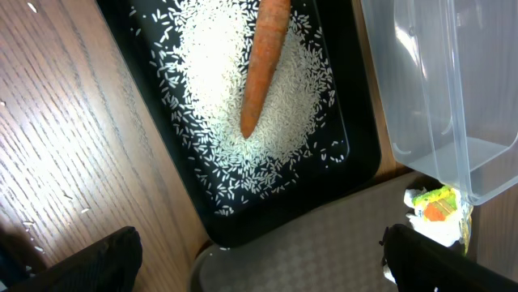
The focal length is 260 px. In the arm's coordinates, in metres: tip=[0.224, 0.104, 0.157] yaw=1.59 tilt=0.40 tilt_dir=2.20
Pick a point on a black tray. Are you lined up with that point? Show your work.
Black tray: at (326, 183)
Spot straight below the gripper: (203, 142)
Offset right in the image: about 0.131 m
Offset up in the image: about -0.053 m
Image right, in the arm's axes = (cos(yaw), sin(yaw)) = (cos(1.59), sin(1.59)) = (-0.019, 1.000)
Image up, in the arm's axes = (-sin(yaw), cos(yaw)) = (-1.000, -0.019)
Move = offset right * image right + offset up * image up = 0.131 * (-0.019, 1.000) + (-0.053) * (-1.000, -0.019) = (0.051, 0.132) m
New position = tip + move = (0.224, 0.104) + (0.051, 0.132) = (0.275, 0.236) m
Length of the move = sqrt(0.051^2 + 0.132^2) = 0.142 m
Lined up (within 0.02 m)? 0.142 >= 0.02, so no
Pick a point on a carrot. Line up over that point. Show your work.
Carrot: at (272, 21)
Spot straight below the gripper: (203, 142)
Offset right in the image: about 0.056 m
Offset up in the image: about 0.105 m
Image right, in the arm's axes = (cos(yaw), sin(yaw)) = (cos(1.59), sin(1.59)) = (-0.019, 1.000)
Image up, in the arm's axes = (-sin(yaw), cos(yaw)) = (-1.000, -0.019)
Move = offset right * image right + offset up * image up = 0.056 * (-0.019, 1.000) + 0.105 * (-1.000, -0.019) = (-0.106, 0.054) m
New position = tip + move = (0.224, 0.104) + (-0.106, 0.054) = (0.118, 0.158) m
Length of the move = sqrt((-0.106)^2 + 0.054^2) = 0.119 m
Lined up before the move (within 0.02 m)? 0.119 >= 0.02, so no
